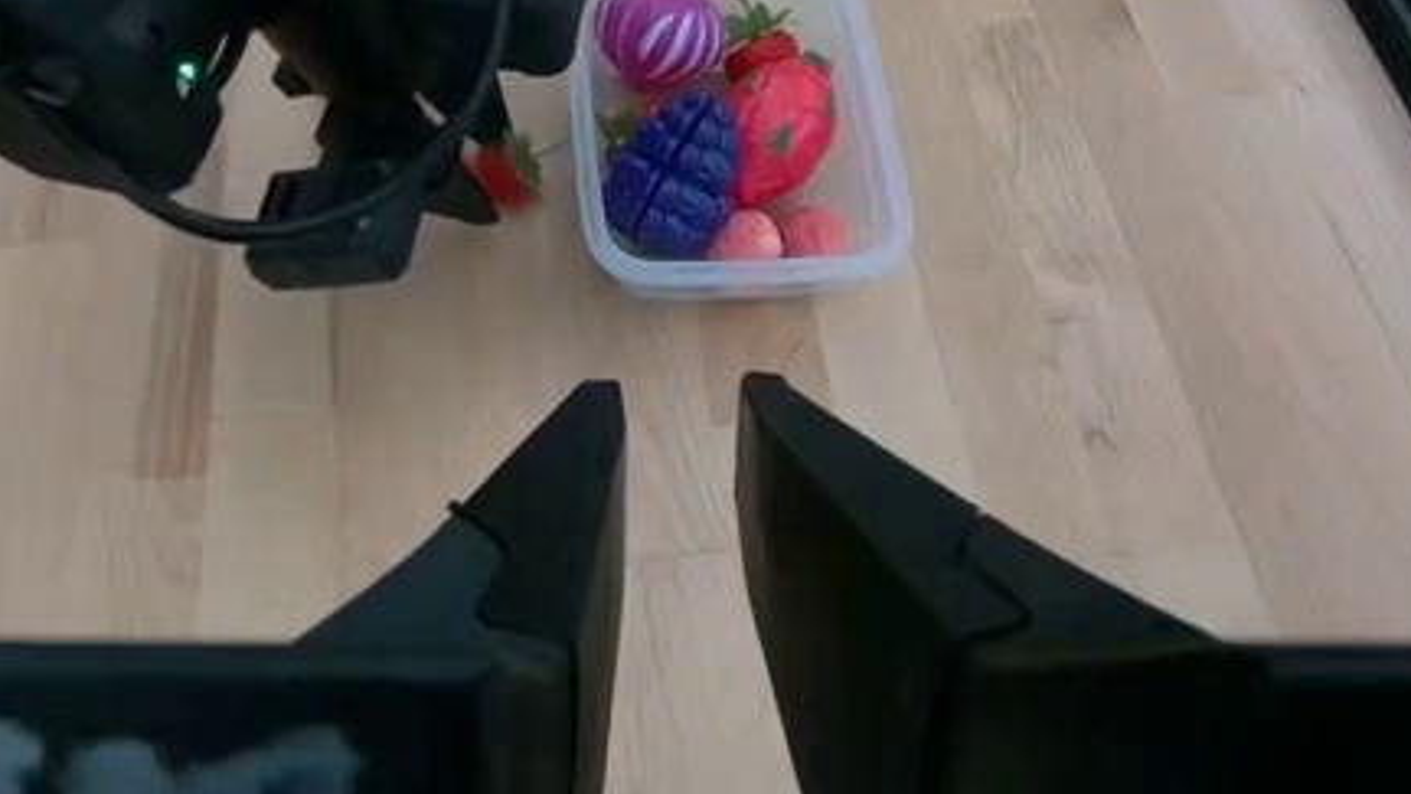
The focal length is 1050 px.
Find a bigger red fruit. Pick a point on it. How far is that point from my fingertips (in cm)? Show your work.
Where the fingertips would meet: pixel (672, 423), depth ≈ 10.9 cm
Bigger red fruit: pixel (782, 99), depth ≈ 41.0 cm
Forward = object depth - fingertip depth = 41.0 - 10.9 = 30.1 cm
Right of the fingertips ≈ 7.2 cm
Down from the fingertips ≈ -7.5 cm
Distance = √(forward² + right² + down²) = √(30.1² + 7.2² + (-7.5)²) = 31.8 cm
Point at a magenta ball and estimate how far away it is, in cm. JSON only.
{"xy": [658, 17], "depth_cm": 42.8}
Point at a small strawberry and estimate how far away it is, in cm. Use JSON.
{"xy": [759, 40], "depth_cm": 44.9}
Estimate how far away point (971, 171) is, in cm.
45.7
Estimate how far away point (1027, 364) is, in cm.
41.4
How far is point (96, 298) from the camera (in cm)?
41.1
